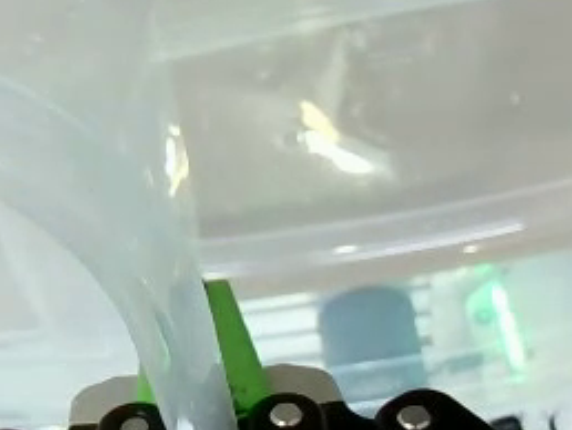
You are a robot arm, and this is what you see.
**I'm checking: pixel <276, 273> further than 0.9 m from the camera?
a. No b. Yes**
a

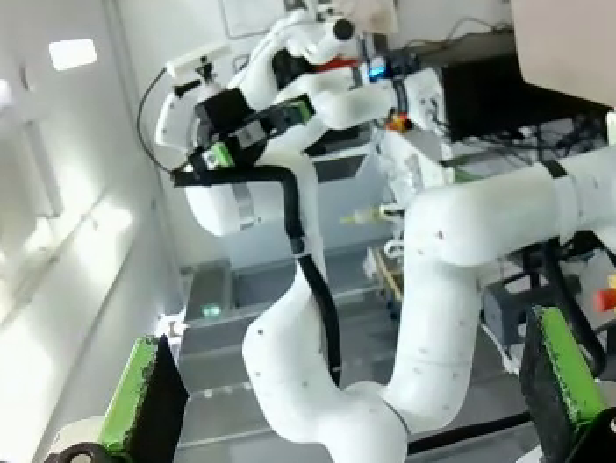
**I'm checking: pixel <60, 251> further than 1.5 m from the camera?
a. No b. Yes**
b

